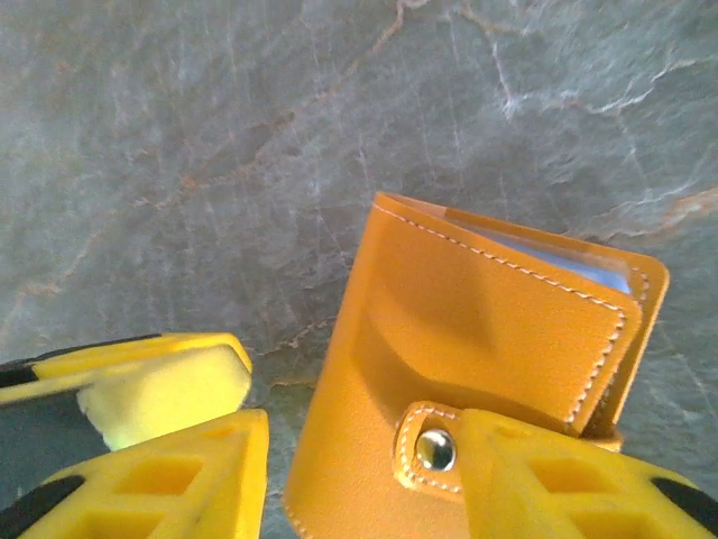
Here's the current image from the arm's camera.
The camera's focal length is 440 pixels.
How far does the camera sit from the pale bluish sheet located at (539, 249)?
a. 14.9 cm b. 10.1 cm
b
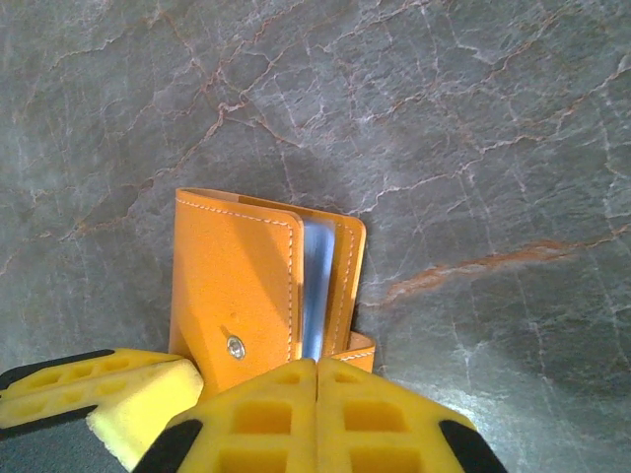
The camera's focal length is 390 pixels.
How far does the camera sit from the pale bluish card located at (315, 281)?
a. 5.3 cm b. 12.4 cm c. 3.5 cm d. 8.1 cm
b
